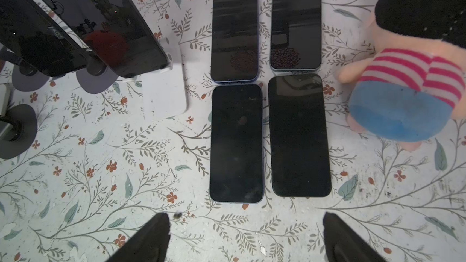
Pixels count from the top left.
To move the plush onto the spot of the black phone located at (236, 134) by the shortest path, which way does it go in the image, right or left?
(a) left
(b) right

a

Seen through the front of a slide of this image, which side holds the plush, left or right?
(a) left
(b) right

b

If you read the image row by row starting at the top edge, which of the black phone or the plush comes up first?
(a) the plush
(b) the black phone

a

